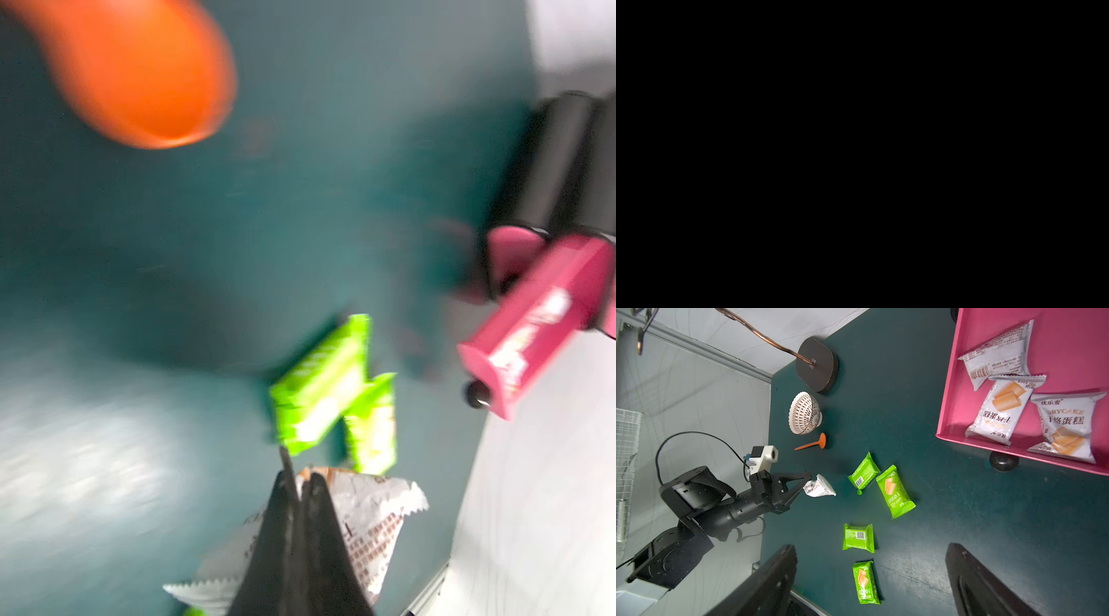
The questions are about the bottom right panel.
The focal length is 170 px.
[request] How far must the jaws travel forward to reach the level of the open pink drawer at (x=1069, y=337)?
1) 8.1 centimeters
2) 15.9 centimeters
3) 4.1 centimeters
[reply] 2) 15.9 centimeters
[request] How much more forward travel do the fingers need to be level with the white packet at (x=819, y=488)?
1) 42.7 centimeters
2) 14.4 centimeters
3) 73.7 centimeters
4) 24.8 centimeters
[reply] 4) 24.8 centimeters
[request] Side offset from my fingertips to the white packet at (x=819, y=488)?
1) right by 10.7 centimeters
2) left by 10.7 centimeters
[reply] 2) left by 10.7 centimeters
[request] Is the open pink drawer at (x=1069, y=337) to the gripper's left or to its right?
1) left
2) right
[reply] 2) right
